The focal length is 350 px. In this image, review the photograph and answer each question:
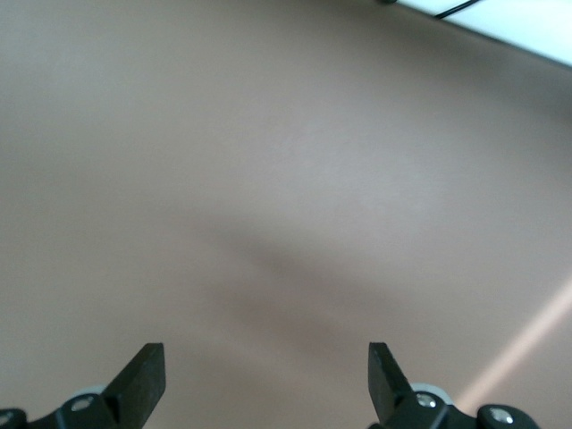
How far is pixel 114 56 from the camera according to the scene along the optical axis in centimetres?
48.5

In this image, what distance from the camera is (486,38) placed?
16.75 inches

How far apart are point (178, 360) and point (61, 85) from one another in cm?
43.1

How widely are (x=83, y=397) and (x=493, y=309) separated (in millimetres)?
467

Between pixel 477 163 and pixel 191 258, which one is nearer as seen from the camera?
pixel 477 163

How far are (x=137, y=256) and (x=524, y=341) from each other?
52.8 centimetres

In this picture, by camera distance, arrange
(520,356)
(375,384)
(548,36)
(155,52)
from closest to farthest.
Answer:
1. (375,384)
2. (548,36)
3. (520,356)
4. (155,52)

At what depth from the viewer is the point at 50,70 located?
1.635 feet

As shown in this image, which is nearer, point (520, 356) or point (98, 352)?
point (520, 356)

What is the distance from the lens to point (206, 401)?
488 mm

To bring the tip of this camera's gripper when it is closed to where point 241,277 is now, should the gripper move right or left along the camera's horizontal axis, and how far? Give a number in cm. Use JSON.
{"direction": "left", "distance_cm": 5.4}

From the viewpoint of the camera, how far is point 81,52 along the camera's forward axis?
1.611 feet

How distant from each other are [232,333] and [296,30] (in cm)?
41.7

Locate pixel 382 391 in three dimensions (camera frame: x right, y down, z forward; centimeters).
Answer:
(3.4, 6.3, 12.6)

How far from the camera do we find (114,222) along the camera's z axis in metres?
0.496

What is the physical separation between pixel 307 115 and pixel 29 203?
42.8 centimetres

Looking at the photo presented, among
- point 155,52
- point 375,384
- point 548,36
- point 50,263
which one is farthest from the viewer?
point 50,263

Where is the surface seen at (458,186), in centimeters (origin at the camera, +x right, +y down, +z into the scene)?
(21.5, -4.1, 43.6)

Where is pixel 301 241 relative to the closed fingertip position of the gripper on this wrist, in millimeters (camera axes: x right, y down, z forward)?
(27, -31, 300)

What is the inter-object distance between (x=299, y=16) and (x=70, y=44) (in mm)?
332

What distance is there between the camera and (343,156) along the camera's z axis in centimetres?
45.2

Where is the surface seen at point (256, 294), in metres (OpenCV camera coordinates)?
(-0.044, 0.104, 0.474)

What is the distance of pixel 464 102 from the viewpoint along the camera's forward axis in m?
0.431

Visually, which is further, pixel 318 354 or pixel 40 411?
pixel 40 411

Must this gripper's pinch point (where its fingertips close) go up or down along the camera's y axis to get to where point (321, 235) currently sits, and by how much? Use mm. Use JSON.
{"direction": "up", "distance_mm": 40}

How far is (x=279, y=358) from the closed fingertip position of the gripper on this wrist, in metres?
0.335

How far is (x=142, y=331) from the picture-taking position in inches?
19.55
